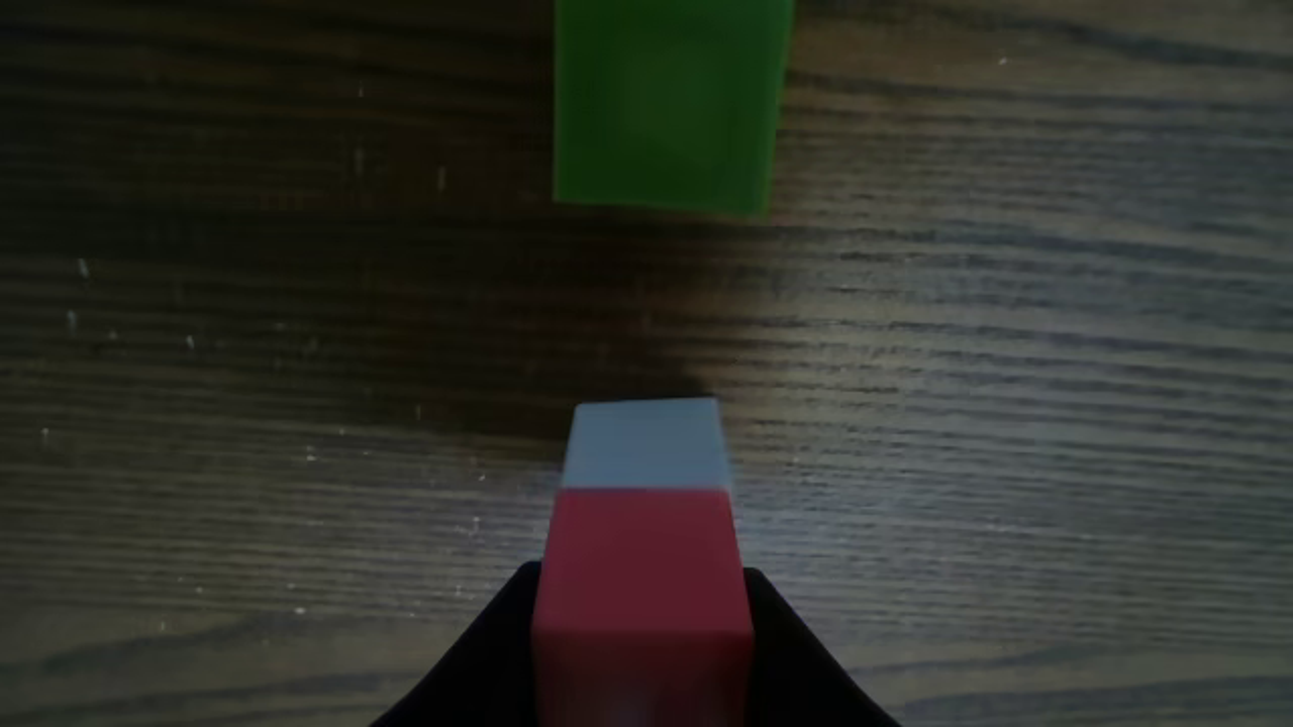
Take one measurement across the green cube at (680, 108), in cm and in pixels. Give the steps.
Actual span ≈ 2.5 cm
Opposite edges: (554, 108), (778, 108)
Span in pixels = 778 − 554 = 224 px
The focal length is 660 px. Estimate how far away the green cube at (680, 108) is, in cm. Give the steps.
Distance = focal length × actual span ÷ span in pixels = 660 × 2.5 ÷ 224 = 7.4 cm
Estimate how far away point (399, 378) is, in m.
0.119
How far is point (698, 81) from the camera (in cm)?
7.1
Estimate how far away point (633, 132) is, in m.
0.074
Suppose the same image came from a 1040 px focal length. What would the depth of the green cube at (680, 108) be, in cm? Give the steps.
Distance = focal length × actual span ÷ span in pixels = 1040 × 2.5 ÷ 224 = 11.6 cm
